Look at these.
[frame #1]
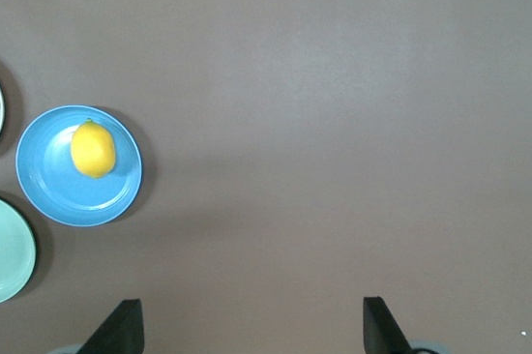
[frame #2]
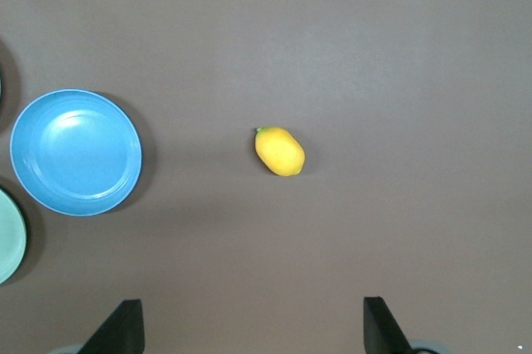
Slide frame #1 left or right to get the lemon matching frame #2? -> right
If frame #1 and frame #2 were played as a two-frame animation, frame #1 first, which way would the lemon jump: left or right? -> right
